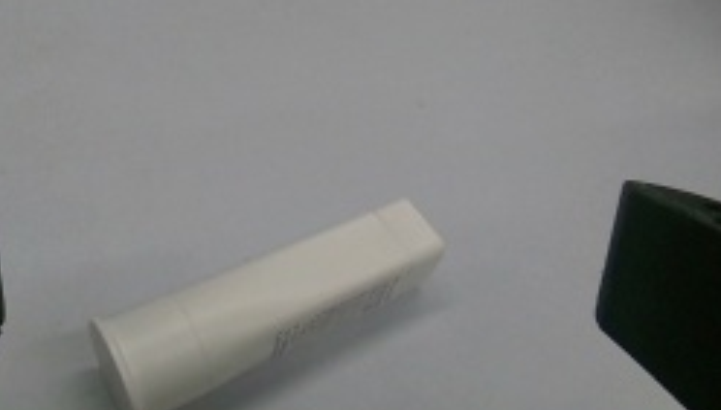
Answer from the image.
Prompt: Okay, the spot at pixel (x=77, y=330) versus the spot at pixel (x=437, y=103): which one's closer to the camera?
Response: the spot at pixel (x=77, y=330)

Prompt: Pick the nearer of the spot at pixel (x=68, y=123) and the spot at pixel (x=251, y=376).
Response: the spot at pixel (x=251, y=376)

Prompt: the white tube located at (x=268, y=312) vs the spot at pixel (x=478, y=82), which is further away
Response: the spot at pixel (x=478, y=82)

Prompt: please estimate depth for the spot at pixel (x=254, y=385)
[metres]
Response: 0.156 m

